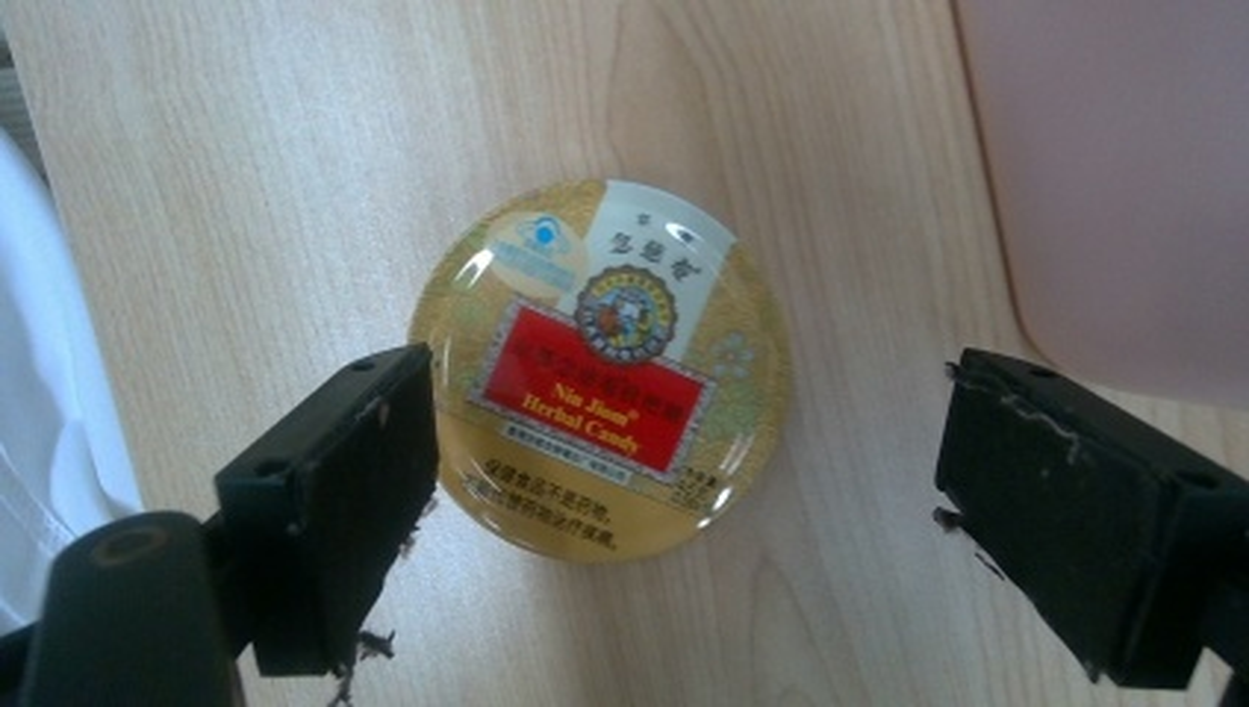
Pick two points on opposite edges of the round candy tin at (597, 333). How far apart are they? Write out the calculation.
Physical size ≈ 6.9 cm
Opposite edges: (564, 183), (646, 554)
Size in pixels = √((646 − 564)² + (554 − 183)²) = 380 px
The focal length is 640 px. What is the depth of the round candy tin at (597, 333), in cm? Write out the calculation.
Depth = focal length × physical size ÷ size in pixels = 640 × 6.9 ÷ 380 = 11.6 cm
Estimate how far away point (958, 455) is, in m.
0.091
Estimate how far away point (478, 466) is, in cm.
11.6
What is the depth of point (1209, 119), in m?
0.090
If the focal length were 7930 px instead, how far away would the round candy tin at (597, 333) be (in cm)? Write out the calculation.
Depth = focal length × physical size ÷ size in pixels = 7930 × 6.9 ÷ 380 = 144.0 cm
